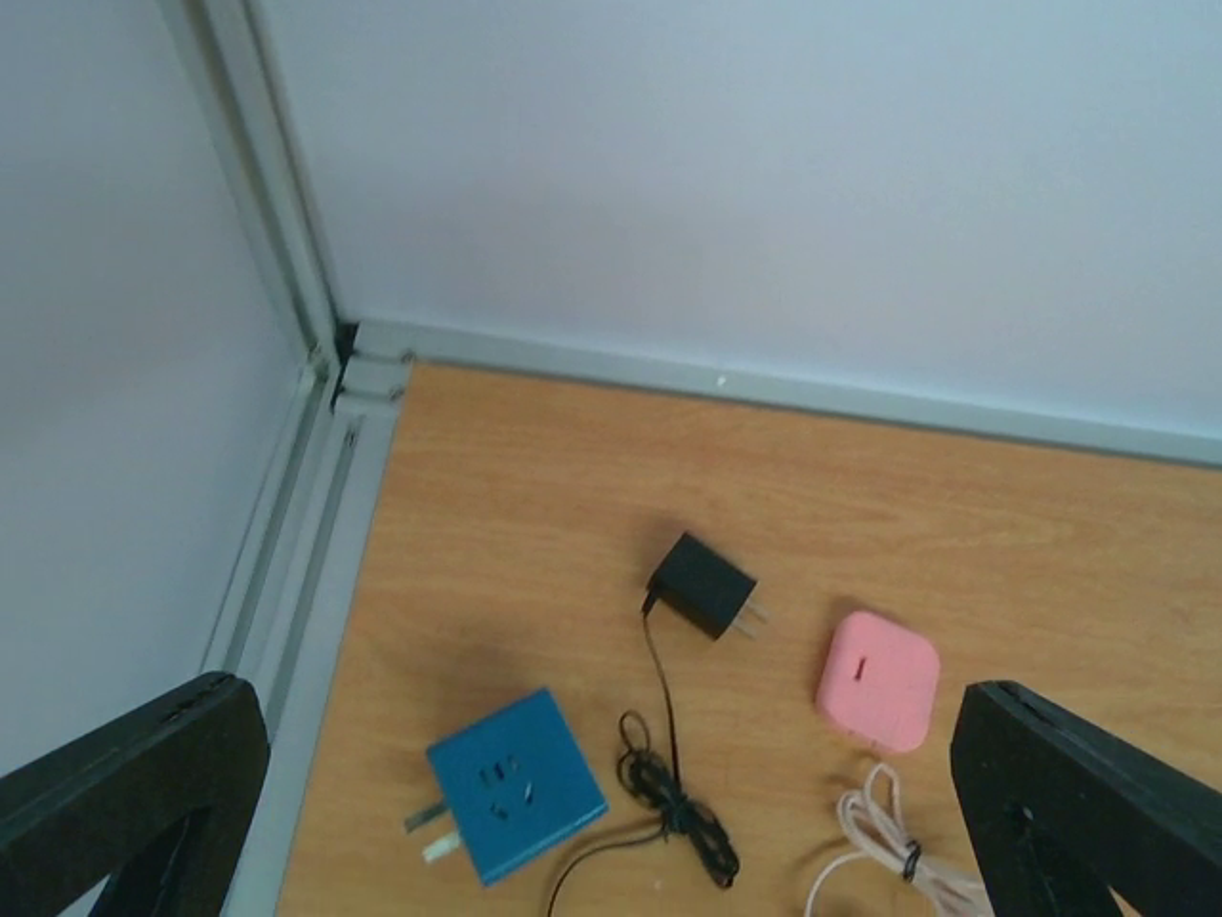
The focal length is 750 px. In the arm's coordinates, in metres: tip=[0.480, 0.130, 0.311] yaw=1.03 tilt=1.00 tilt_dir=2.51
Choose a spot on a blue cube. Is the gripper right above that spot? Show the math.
Blue cube: pixel (516, 786)
Going straight down, the gripper lands at: (527, 842)
Error right in the picture ≈ -0.006 m
Error up in the picture ≈ 0.021 m
Picture right, in the arm's axes = (cos(yaw), sin(yaw)) = (cos(1.03), sin(1.03)) = (0.515, 0.857)
Picture up, in the arm's axes = (-sin(yaw), cos(yaw)) = (-0.857, 0.515)
Move = error right × picture right + error up × picture up = -0.006 × (0.515, 0.857) + 0.021 × (-0.857, 0.515) = (-0.021, 0.006) m
New position = tip + move = (0.480, 0.130) + (-0.021, 0.006) = (0.459, 0.136) m
Distance to move = √((-0.021)² + 0.006²) = 0.022 m
Lined up (within 0.02 m)? 0.022 ≥ 0.02, so no
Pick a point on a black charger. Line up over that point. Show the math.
Black charger: pixel (703, 585)
Going straight down, the gripper lands at: (527, 842)
Error right in the picture ≈ 0.086 m
Error up in the picture ≈ 0.125 m
Picture right, in the arm's axes = (cos(yaw), sin(yaw)) = (cos(1.03), sin(1.03)) = (0.515, 0.857)
Picture up, in the arm's axes = (-sin(yaw), cos(yaw)) = (-0.857, 0.515)
Move = error right × picture right + error up × picture up = 0.086 × (0.515, 0.857) + 0.125 × (-0.857, 0.515) = (-0.063, 0.138) m
New position = tip + move = (0.480, 0.130) + (-0.063, 0.138) = (0.417, 0.268) m
Distance to move = √((-0.063)² + 0.138²) = 0.152 m
Lined up before moving (within 0.02 m)? 0.152 ≥ 0.02, so no
